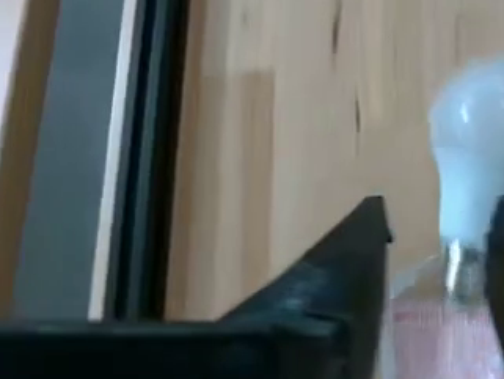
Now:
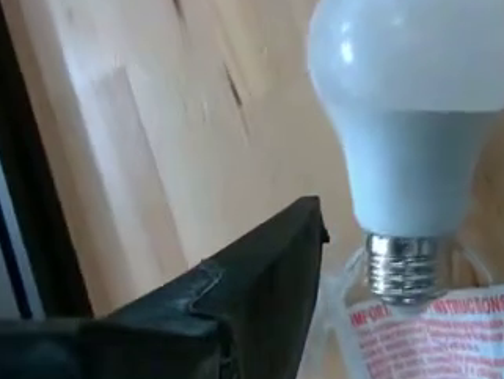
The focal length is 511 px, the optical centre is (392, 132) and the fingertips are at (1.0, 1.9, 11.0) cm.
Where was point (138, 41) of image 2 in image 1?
[293, 57]
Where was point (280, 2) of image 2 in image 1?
[415, 67]
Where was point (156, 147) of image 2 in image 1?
[277, 136]
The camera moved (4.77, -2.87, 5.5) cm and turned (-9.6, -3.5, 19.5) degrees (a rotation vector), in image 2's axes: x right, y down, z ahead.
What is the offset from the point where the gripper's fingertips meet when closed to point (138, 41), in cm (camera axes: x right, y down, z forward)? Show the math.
Match in image 1: (293, 57)
Lens distortion: small
Corrected for the turn = (293, 57) rotated by (9.6, 3.5, -19.5) degrees = (287, 3)
Disparity in x = 287 - 138 = 149 px
Pixels from centre = 287 - 392 = -105 px
Depth = (focal length * move right - pixels from centre * move ahead) / disparity = (511 * 4.77 - (-105) * 5.5) / 149 = (2437.47 - (-577.5)) / 149 = 3014.97 / 149 = 20.2 cm
Right of the camera = (x - centre x) * depth / focal length = (138 - 392) * 20.2 / 511 = -10.0 cm
Down from the camera = (y - centre y) * depth / focal length = (41 - 132) * 20.2 / 511 = -3.6 cm
Offset = (right, down, depth) - fingertips = (-10.0, -3.6, 20.2) - (1.0, 1.9, 11.0) = (-11.0, -5.5, 9.2) cm
Between the fingers? no
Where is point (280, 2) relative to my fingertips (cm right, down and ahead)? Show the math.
Match in image 1: (415, 67)
Lens distortion: small
Corrected for the turn = (415, 67) rotated by (9.6, 3.5, -19.5) degrees = (408, -31)
Disparity in x = 408 - 280 = 128 px
Pixels from centre = 408 - 392 = 16 px
Depth = (focal length * move right - pixels from centre * move ahead) / disparity = (511 * 4.77 - 16 * 5.5) / 128 = (2437.47 - 88) / 128 = 2349.47 / 128 = 18.4 cm
Right of the camera = (x - centre x) * depth / focal length = (280 - 392) * 18.4 / 511 = -4.0 cm
Down from the camera = (y - centre y) * depth / focal length = (2 - 132) * 18.4 / 511 = -4.7 cm
Offset = (right, down, depth) - fingertips = (-4.0, -4.7, 18.4) - (1.0, 1.9, 11.0) = (-5.0, -6.6, 7.4) cm
Between the fingers? no
